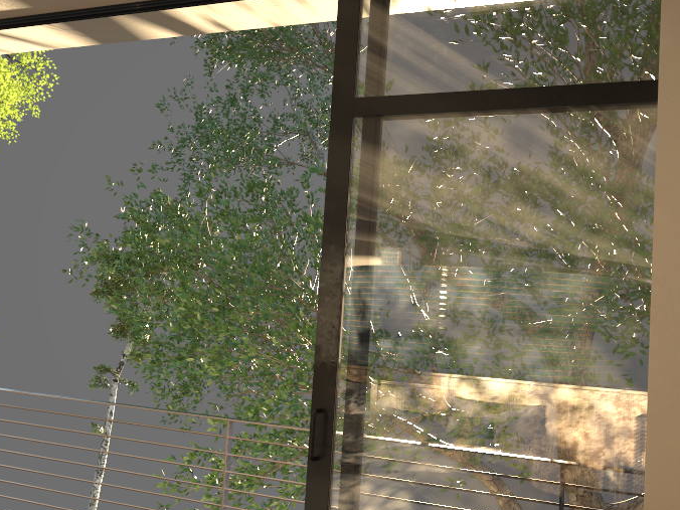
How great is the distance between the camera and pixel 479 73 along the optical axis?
2805 mm

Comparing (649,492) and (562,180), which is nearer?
(649,492)

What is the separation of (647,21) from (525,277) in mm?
833

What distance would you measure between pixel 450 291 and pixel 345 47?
3.03 ft

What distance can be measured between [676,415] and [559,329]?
404mm

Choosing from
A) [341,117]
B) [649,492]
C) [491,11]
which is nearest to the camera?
[649,492]

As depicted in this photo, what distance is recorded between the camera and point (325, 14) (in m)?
3.83

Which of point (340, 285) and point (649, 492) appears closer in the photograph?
point (649, 492)

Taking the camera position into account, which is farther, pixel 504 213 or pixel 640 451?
pixel 504 213

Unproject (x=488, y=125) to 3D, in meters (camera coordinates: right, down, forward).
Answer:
(0.47, -0.41, 2.78)

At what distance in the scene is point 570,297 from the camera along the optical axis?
2606 millimetres

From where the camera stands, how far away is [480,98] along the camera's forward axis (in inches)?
110

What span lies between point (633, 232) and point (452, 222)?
22.1 inches

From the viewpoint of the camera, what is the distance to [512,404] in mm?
2661

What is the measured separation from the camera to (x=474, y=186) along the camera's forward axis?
278 centimetres

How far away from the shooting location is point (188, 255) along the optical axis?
24.0 meters

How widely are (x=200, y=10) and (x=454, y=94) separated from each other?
137cm

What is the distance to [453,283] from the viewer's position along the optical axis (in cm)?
278

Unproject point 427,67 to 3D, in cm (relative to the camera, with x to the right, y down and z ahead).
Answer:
(29, -61, 289)

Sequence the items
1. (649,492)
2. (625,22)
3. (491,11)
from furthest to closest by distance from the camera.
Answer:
(491,11), (625,22), (649,492)

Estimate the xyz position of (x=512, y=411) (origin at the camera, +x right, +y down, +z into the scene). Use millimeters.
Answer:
(518, 471, 2659)

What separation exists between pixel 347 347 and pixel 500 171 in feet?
2.50

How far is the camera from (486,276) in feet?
8.97
